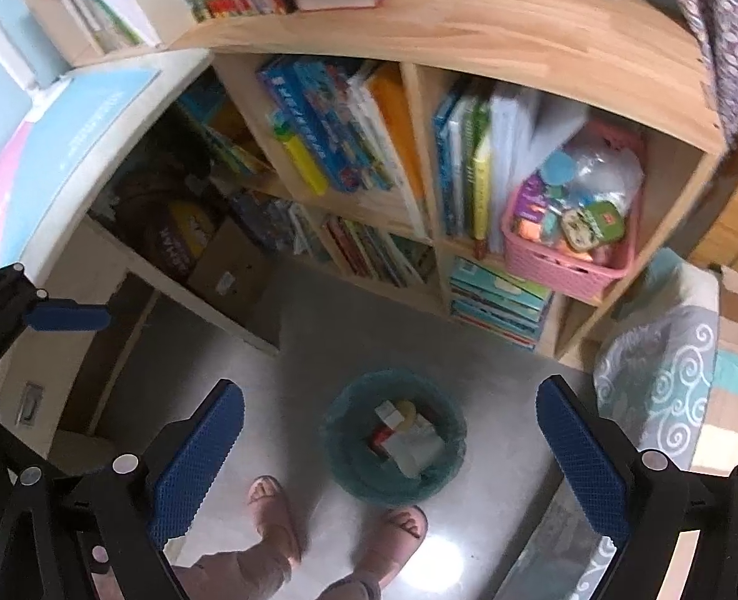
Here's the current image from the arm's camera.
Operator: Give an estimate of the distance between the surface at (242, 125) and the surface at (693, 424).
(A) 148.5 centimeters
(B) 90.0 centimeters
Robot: (B)
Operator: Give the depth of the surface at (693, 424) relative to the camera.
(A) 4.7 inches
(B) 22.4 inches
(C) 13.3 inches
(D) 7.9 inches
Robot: (C)
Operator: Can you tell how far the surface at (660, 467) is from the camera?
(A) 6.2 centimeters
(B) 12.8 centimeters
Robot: (A)
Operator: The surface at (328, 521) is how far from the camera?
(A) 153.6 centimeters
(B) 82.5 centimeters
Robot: (B)
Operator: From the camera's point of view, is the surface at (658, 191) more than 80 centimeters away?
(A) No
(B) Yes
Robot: (A)
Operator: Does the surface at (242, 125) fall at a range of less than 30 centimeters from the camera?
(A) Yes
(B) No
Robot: (B)
